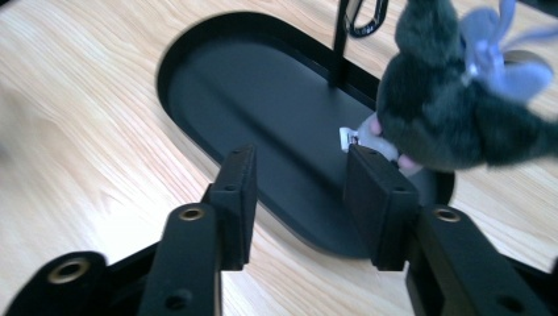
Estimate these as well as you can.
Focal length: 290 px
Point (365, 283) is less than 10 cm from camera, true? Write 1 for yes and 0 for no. 0
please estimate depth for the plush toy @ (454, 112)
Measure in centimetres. 13.4 cm
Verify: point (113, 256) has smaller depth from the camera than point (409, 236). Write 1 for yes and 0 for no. 0
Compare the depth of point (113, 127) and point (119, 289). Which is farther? point (113, 127)
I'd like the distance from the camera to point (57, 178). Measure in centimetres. 27.4 cm
